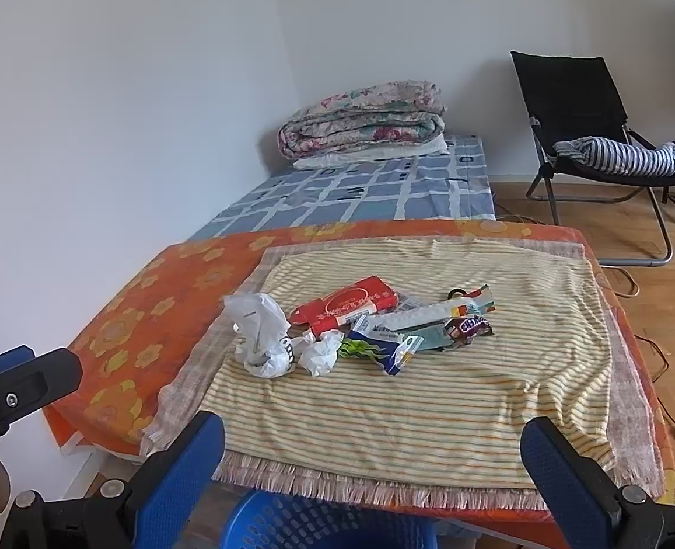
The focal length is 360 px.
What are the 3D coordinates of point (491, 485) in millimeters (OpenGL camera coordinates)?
(144, -199, -276)

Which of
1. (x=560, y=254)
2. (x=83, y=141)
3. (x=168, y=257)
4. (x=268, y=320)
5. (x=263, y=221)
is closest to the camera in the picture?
(x=268, y=320)

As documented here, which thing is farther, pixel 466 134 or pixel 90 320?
pixel 466 134

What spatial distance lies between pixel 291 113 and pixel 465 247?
1.596 metres

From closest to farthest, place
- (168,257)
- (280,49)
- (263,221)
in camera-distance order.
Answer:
(168,257), (263,221), (280,49)

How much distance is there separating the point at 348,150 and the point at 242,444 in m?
1.374

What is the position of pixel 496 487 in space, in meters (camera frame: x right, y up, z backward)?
(0.149, -0.202, -0.274)

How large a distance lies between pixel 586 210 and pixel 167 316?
5.707 feet

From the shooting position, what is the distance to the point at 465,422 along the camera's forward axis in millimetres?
345

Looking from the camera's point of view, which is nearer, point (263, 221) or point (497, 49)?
point (263, 221)

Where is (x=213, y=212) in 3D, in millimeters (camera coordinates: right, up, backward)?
(-492, 248, -1350)

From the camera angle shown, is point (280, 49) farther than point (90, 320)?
Yes

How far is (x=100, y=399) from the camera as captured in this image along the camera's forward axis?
1.721 feet

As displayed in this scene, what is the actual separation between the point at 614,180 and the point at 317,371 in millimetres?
1058

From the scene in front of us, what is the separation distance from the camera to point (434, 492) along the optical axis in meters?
0.291

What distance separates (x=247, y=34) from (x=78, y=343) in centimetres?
153.3

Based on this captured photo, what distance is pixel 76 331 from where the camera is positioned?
0.782 metres

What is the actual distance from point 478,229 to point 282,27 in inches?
71.27

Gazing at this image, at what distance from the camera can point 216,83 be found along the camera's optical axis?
4.279 ft

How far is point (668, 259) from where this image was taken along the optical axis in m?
0.916

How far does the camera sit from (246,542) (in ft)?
1.159

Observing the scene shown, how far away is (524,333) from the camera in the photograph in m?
0.436

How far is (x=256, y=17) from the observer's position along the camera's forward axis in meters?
1.496
